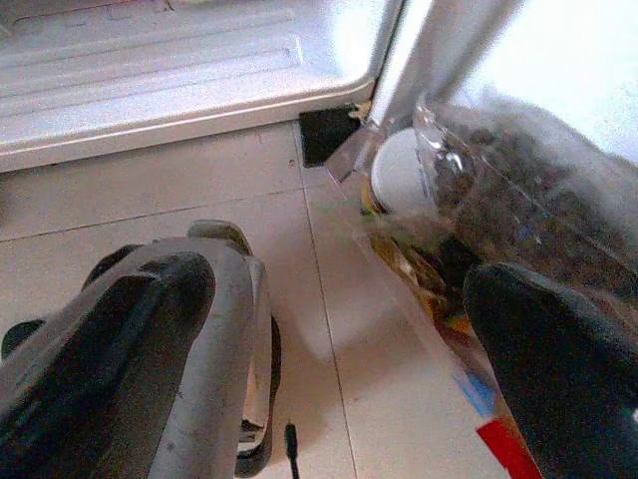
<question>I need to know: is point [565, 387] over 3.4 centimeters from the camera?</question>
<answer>Yep</answer>
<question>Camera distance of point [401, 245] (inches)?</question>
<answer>11.2 inches</answer>
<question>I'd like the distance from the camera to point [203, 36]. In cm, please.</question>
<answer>46.5 centimeters</answer>
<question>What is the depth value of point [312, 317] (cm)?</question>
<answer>53.3 centimeters</answer>
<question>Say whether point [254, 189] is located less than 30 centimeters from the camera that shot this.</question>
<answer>Nope</answer>
